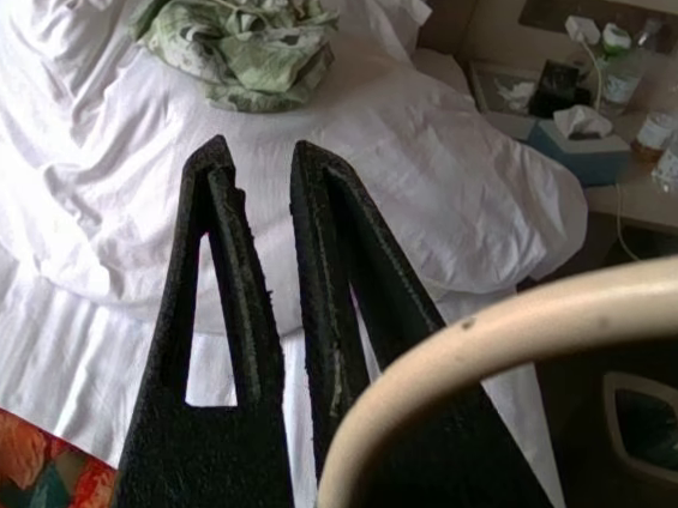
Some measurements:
1. Give the depth of the spot at [423, 212] relative to the camera. Roughly is fine.
Approximately 1.0 meters.
2. How far does the camera sit from the spot at [474, 80]? Roughly is fine.
Approximately 1.8 meters.
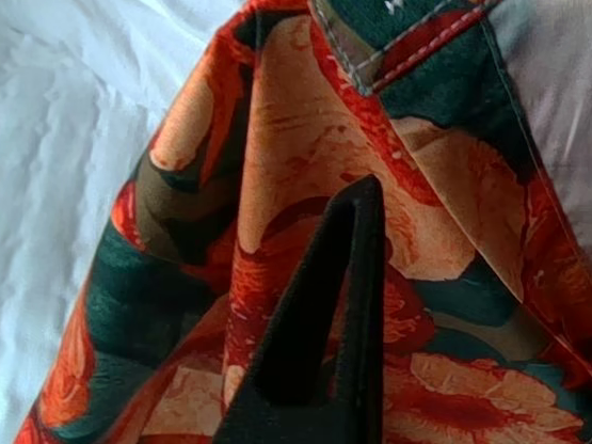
3. Give the depth of the spot at [4, 44] relative to the camera. Roughly is fine.
Approximately 1.1 meters.
4. How far does the camera sit from the spot at [81, 176]? Roughly is fine.
Approximately 0.9 meters.
